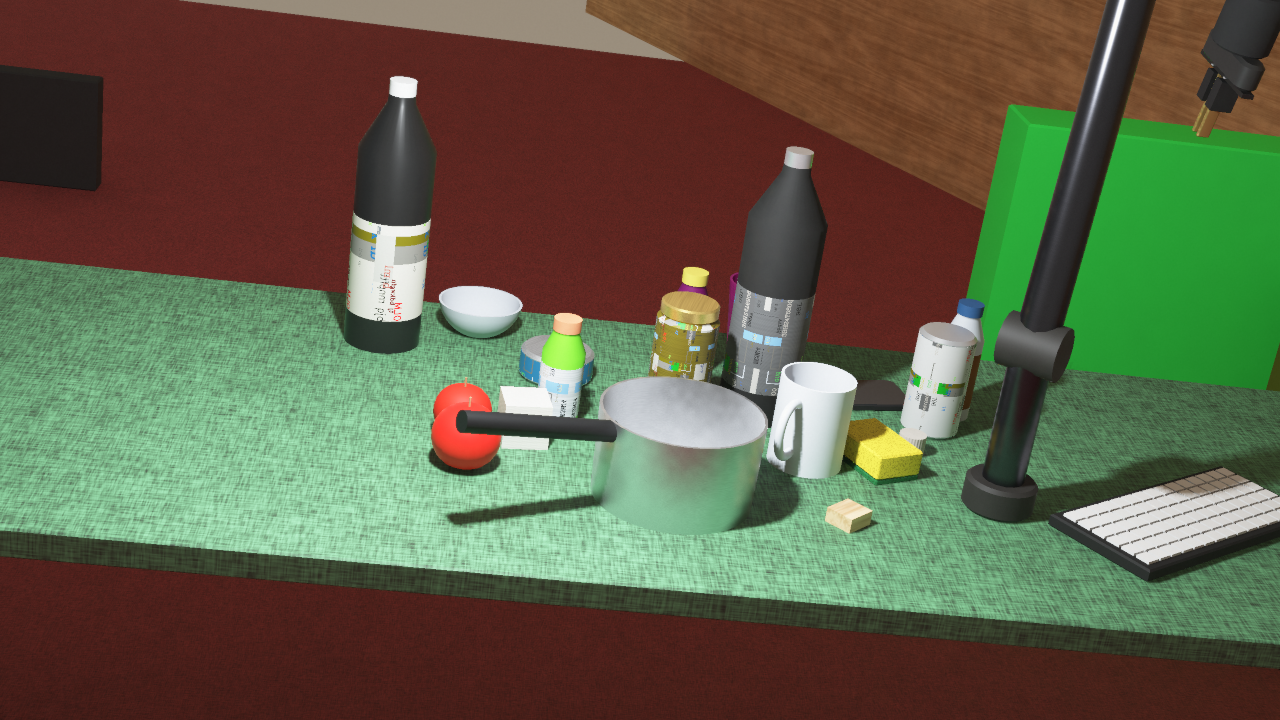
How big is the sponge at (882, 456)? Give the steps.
Physical span ≈ 8.7 cm
Endpoints: (848, 432), (914, 479)
Span in pixels = √((914 − 848)² + (479 − 432)²) = 81 px
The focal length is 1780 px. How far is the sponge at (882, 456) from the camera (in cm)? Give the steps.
Depth = focal length × physical span / span in pixels = 1780 × 8.7 / 81 = 191.2 cm
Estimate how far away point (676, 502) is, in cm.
172.0
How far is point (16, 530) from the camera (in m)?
1.57
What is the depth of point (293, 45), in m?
5.92
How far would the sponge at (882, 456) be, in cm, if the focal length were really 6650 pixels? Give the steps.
Depth = focal length × physical span / span in pixels = 6650 × 8.7 / 81 = 714.3 cm
